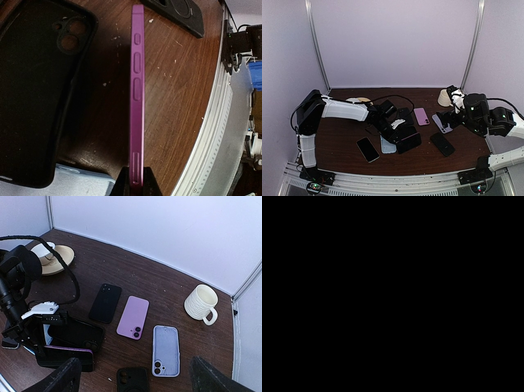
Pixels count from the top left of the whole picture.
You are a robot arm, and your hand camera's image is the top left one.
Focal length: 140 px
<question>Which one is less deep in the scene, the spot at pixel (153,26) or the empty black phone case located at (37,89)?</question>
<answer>The empty black phone case located at (37,89).</answer>
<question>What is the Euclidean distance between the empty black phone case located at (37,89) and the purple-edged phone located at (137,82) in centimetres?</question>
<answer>7.5 cm.</answer>
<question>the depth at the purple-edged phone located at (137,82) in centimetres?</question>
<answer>6.8 cm.</answer>
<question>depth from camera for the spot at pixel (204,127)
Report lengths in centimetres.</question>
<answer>23.5 cm.</answer>
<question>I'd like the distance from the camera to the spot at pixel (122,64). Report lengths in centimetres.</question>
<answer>13.3 cm.</answer>
